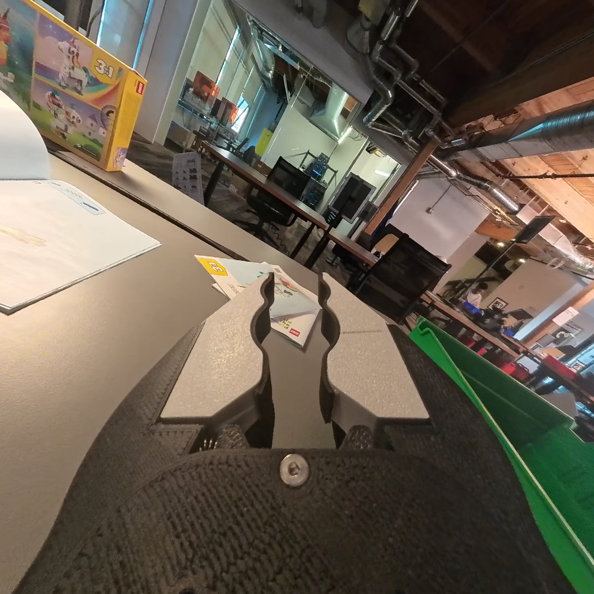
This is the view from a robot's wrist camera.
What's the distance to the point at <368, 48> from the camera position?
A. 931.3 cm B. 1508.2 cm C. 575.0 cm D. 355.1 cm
D
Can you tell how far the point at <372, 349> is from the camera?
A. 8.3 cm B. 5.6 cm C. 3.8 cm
A
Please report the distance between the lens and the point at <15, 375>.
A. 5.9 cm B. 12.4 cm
B
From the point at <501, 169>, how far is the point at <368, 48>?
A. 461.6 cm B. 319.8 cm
B
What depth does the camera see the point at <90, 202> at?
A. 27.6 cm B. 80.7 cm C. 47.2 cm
A
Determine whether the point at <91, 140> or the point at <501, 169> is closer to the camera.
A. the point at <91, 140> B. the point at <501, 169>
A
